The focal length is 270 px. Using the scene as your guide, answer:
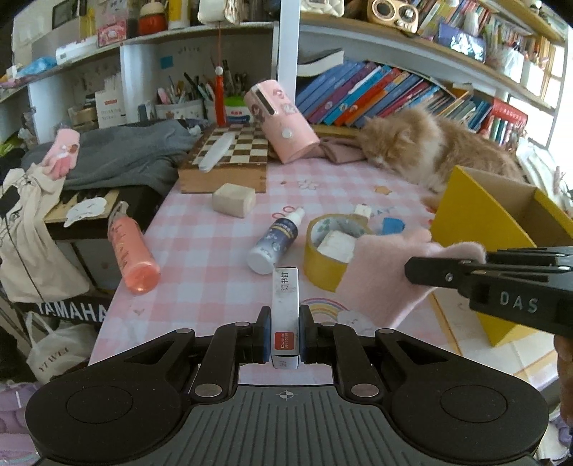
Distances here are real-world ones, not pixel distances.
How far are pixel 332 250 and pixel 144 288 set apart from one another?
0.685 feet

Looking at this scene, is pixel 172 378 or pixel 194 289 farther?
pixel 194 289

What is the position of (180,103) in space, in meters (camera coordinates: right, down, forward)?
(-0.299, -0.396, 0.622)

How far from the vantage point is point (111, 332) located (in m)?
0.219

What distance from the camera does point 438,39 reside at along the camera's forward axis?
0.438 metres

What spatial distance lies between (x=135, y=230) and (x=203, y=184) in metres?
0.152

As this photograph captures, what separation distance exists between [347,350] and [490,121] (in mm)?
936

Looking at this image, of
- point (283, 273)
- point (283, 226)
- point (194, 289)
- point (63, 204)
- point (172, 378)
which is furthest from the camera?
point (63, 204)

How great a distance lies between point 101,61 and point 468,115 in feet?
4.016

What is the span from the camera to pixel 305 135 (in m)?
0.465

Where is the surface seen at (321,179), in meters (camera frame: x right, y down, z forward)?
(0.061, -0.124, 0.481)

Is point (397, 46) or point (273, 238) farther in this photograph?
point (397, 46)

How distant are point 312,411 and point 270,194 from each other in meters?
0.396

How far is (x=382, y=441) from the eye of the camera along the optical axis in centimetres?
4.2

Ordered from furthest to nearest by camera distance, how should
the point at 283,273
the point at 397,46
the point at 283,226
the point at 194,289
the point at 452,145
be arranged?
the point at 397,46 → the point at 452,145 → the point at 283,226 → the point at 194,289 → the point at 283,273

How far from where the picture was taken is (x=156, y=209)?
1.336 ft

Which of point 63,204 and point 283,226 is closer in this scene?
point 283,226

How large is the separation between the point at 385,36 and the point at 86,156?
2.393 ft

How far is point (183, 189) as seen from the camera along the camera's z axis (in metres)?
0.412

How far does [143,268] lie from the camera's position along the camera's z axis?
0.802ft

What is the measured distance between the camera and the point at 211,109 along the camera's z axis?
2.207ft

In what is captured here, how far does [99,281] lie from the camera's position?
0.953 m

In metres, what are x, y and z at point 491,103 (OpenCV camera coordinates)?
(0.667, -0.472, 0.592)
